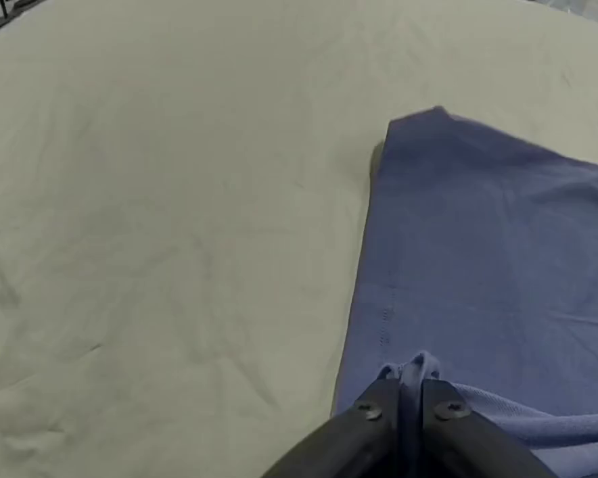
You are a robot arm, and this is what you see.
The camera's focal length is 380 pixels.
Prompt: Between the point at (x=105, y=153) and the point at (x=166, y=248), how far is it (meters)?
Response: 0.115

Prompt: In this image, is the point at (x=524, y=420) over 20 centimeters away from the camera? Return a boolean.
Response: False

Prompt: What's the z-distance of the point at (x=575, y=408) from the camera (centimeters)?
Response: 14.5

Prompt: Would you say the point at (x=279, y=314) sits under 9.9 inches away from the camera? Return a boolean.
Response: True

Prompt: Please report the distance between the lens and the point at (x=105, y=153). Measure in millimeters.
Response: 276

